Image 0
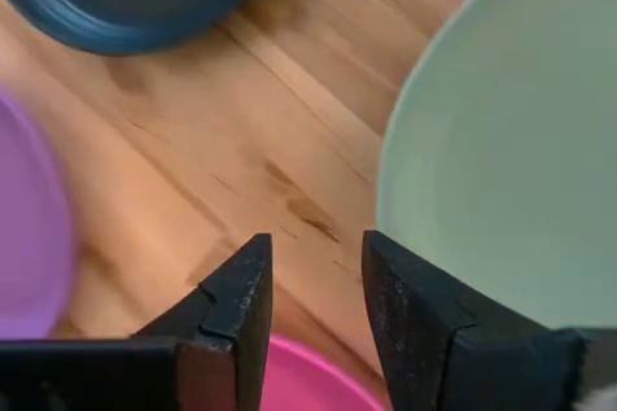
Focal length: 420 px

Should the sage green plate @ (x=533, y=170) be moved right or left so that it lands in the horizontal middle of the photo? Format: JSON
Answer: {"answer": "left"}
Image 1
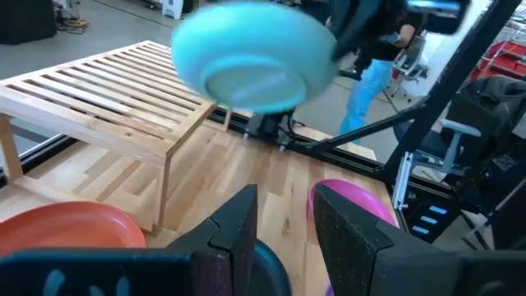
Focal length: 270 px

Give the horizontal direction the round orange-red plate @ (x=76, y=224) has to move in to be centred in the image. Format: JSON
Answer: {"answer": "right"}
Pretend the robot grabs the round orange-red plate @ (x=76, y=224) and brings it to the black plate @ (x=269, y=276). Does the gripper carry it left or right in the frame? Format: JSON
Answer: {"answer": "right"}
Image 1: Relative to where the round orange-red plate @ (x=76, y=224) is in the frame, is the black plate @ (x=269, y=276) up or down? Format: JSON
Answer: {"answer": "down"}
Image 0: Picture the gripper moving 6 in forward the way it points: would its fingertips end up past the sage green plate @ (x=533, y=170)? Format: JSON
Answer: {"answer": true}
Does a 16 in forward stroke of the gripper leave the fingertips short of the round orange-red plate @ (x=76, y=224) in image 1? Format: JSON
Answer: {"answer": false}
